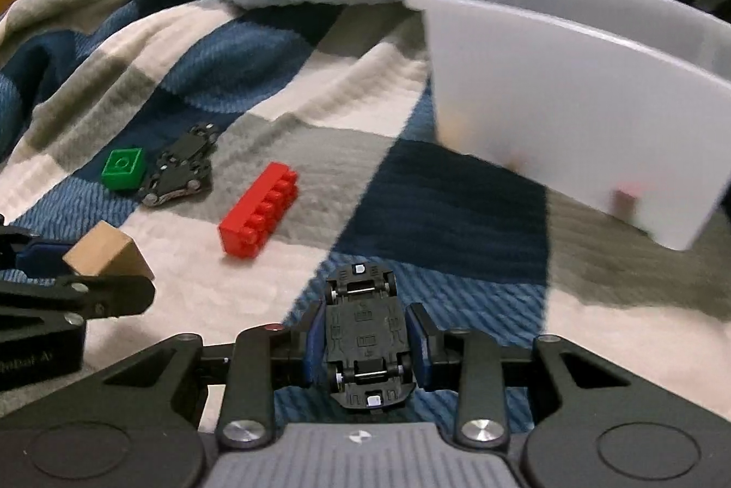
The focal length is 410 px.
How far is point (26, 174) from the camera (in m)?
0.323
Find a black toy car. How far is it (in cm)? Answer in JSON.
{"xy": [366, 336], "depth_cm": 13.1}
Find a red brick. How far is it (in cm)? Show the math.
Pixel: (260, 216)
Edges: (240, 197), (277, 225)
Apparent span = sqrt((277 - 240)^2 + (225 - 197)^2) = 46 px
Actual span ≈ 3.0 cm
Distance = focal length * actual span / apparent span = 410 * 3.0 / 46 = 26.7 cm
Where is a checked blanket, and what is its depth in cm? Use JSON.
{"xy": [290, 68], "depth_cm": 44.9}
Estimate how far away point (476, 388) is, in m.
0.071
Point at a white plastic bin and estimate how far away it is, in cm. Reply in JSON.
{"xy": [578, 107], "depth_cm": 23.2}
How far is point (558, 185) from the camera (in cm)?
29.0
